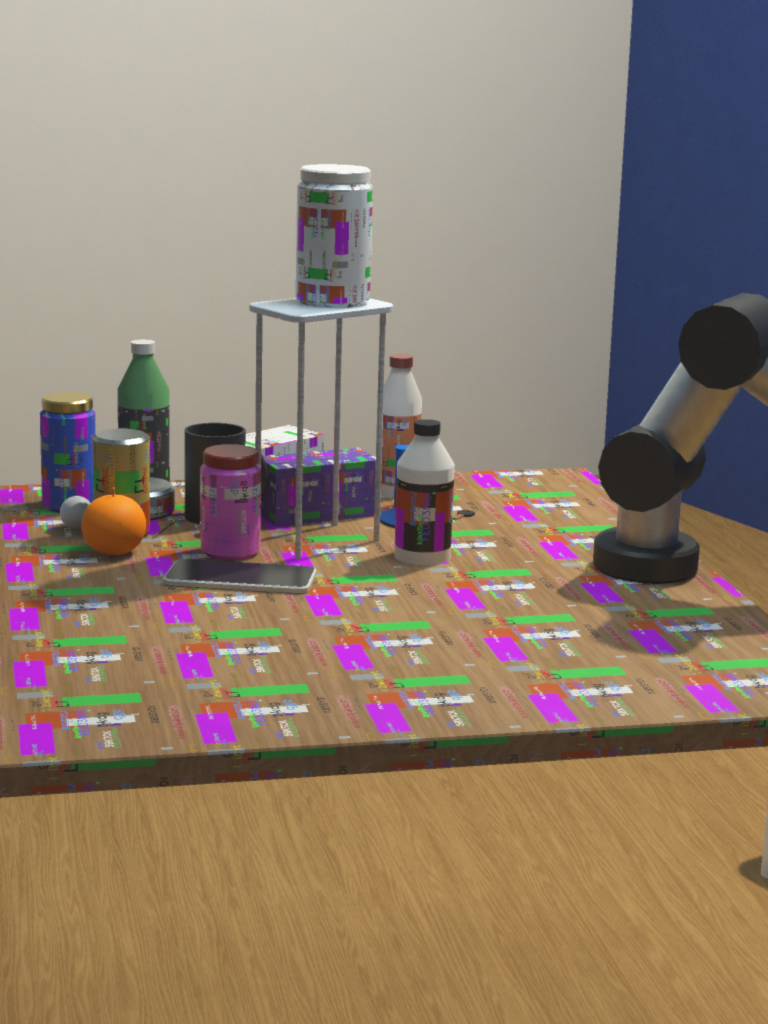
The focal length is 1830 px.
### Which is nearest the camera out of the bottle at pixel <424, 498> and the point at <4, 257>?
bottle at pixel <424, 498>

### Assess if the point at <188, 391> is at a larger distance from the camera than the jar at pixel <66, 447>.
yes

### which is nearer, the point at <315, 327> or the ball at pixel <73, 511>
ball at pixel <73, 511>

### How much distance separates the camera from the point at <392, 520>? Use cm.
225

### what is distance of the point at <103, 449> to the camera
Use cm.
212

